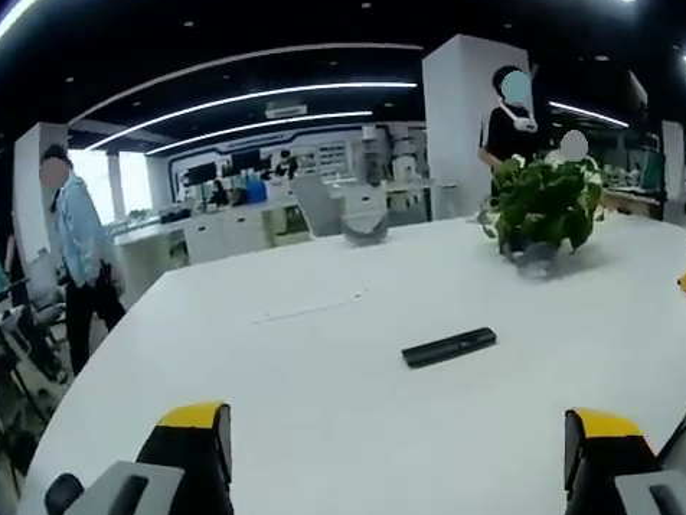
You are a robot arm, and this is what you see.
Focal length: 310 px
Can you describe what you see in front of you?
I see a white table with a slim black object and a leafy green plant on it, in an open office with several people around.

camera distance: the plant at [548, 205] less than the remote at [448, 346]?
No.

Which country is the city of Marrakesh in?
Marrakesh is in Morocco.

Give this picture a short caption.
Robot's view of an office table

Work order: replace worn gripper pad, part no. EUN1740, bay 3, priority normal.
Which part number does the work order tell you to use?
EUN1740

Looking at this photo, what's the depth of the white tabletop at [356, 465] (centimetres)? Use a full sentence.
The camera depth at the white tabletop at [356, 465] is 27 centimeters.

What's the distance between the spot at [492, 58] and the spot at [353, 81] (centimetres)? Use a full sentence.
distance from the spot at [492, 58] to the spot at [353, 81] is roughly 229 centimeters

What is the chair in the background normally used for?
Sitting on

